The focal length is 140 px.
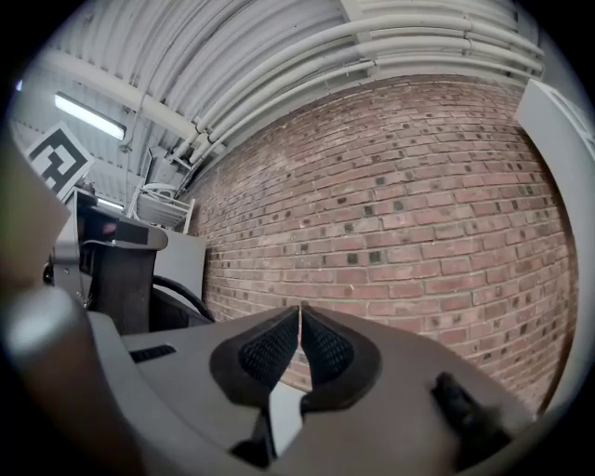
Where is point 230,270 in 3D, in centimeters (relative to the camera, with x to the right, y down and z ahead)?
(-44.9, 20.7, 81.6)

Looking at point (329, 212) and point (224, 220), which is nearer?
point (329, 212)

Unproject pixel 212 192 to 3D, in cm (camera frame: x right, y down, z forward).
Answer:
(-89.4, -44.6, 123.9)

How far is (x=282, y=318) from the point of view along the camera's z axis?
0.086 meters

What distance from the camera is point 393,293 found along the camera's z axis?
39.4 cm

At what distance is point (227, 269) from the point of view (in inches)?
32.69

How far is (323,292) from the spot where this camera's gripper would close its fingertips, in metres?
0.442

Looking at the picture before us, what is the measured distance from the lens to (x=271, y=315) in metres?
0.089

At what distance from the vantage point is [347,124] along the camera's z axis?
2.103ft

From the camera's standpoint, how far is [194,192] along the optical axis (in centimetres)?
159.7

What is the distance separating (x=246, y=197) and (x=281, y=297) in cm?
67.8

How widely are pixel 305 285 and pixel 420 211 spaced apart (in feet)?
1.696

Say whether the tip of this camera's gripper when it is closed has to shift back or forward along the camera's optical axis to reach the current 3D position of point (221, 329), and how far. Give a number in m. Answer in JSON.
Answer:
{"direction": "back", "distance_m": 0.043}

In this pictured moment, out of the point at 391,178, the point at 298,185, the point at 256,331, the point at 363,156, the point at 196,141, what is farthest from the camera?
the point at 196,141

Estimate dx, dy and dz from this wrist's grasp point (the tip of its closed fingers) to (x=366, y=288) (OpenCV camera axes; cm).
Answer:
(23.0, 12.3, 33.3)

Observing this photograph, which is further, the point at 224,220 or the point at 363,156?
the point at 224,220

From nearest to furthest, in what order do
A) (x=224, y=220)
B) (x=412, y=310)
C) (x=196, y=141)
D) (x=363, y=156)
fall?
(x=412, y=310), (x=363, y=156), (x=224, y=220), (x=196, y=141)

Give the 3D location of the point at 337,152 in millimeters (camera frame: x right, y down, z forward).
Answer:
(176, -420, 626)

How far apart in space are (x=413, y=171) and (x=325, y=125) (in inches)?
23.06

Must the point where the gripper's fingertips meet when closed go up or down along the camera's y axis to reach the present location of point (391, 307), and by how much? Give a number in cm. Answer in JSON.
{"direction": "down", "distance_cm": 17.6}

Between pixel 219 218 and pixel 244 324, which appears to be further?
pixel 219 218

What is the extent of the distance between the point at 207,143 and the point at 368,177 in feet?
5.014

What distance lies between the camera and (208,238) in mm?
1054

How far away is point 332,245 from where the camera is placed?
53.8 centimetres

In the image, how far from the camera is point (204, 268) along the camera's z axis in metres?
0.999

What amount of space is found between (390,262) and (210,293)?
1119 mm

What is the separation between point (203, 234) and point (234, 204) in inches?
19.58
